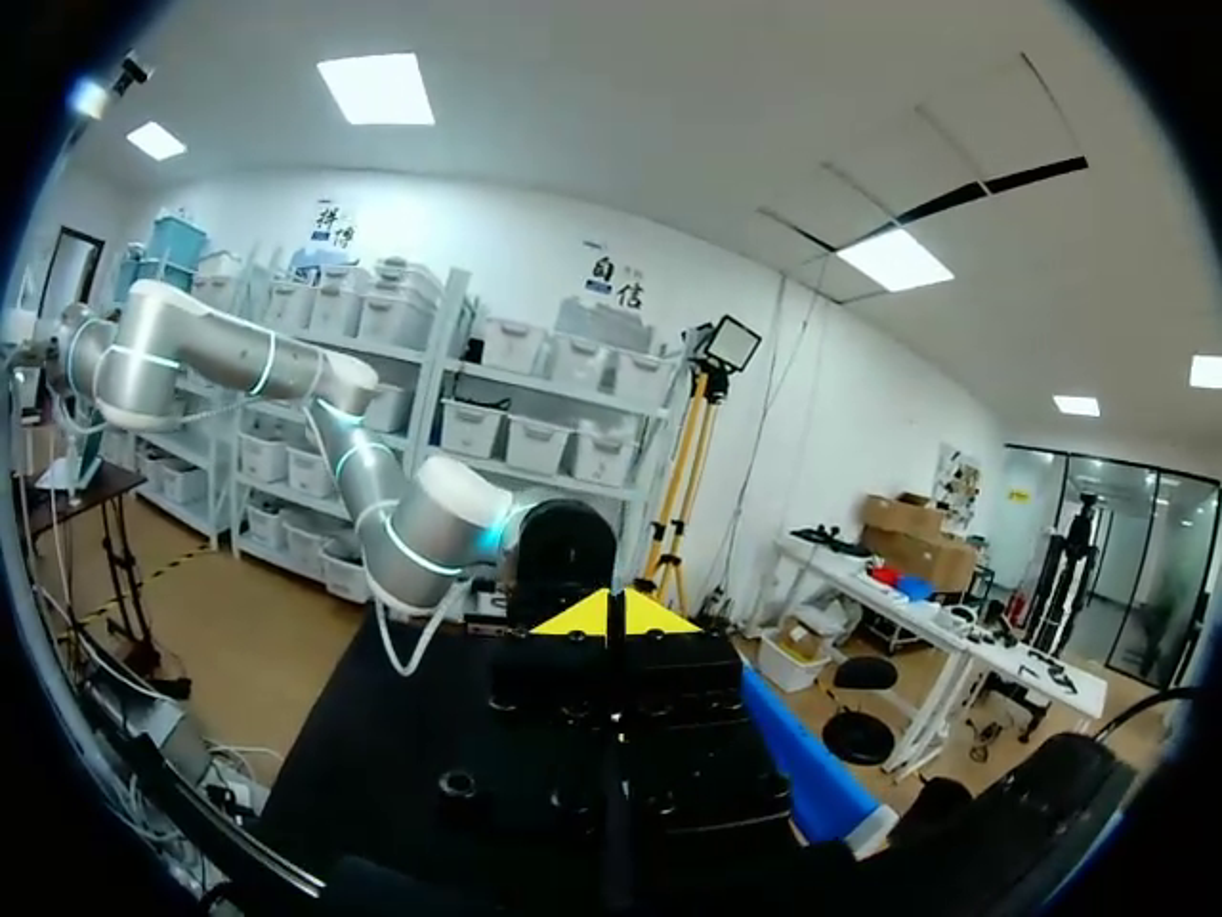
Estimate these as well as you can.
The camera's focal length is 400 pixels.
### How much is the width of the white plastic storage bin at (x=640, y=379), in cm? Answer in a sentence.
My estimate is 26.8 centimeters.

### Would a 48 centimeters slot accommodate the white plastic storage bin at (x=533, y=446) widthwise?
yes

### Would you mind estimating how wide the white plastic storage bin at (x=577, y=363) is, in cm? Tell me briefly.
26.3 centimeters, roughly.

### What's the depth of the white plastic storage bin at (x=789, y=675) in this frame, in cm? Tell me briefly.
Maybe 187.9 centimeters.

